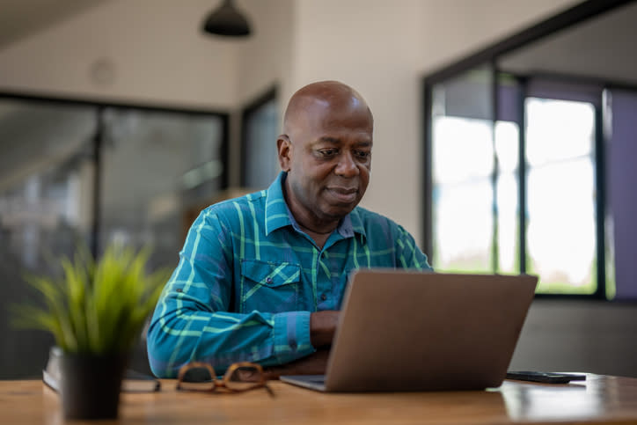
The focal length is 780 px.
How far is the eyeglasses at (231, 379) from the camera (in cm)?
133.4
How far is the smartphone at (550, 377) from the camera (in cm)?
157.0
